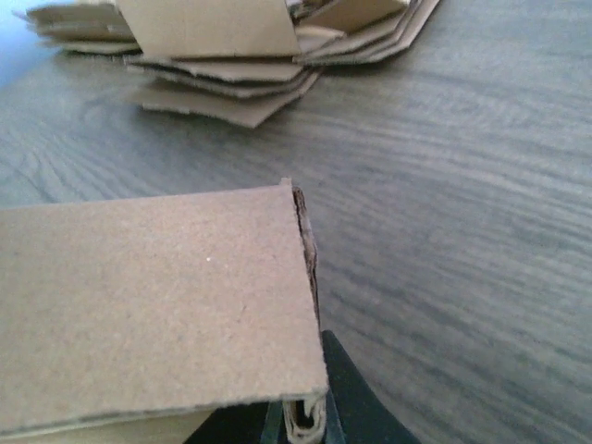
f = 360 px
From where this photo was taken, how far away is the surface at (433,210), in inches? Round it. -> 7 in
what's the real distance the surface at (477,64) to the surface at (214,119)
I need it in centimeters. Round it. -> 20 cm
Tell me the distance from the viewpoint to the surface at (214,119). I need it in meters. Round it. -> 0.29 m
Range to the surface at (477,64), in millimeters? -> 251 mm
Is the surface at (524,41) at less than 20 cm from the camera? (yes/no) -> no
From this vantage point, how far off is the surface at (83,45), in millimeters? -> 433 mm
